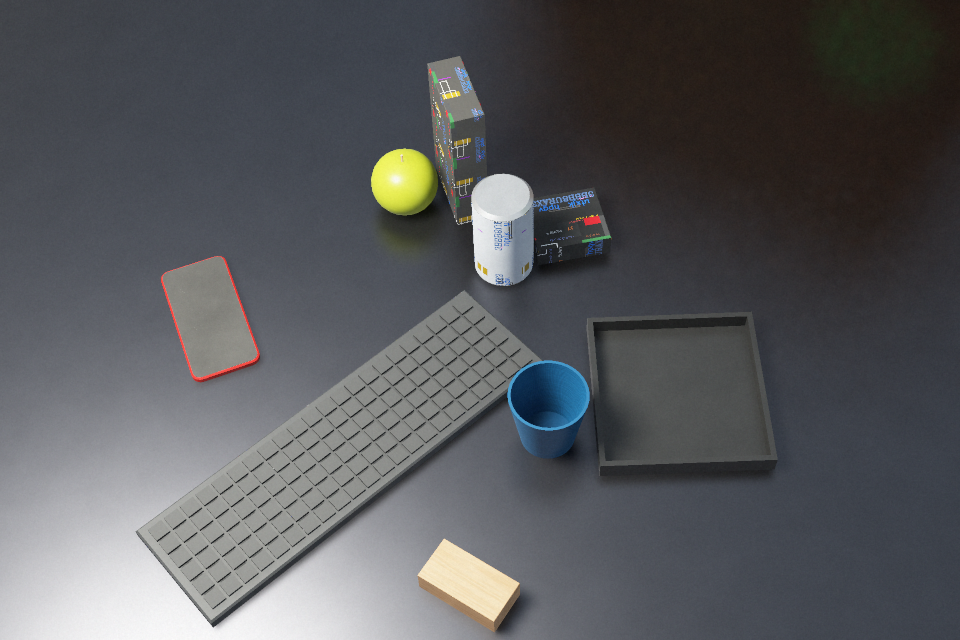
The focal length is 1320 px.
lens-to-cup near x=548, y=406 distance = 4.5 feet.
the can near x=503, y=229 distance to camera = 4.6 feet.
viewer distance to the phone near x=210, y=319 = 4.8 feet.
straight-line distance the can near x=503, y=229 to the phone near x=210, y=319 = 1.1 feet.
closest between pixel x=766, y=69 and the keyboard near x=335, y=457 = The keyboard near x=335, y=457.
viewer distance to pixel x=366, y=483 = 4.3 feet.
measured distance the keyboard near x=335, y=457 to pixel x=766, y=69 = 2.5 feet.
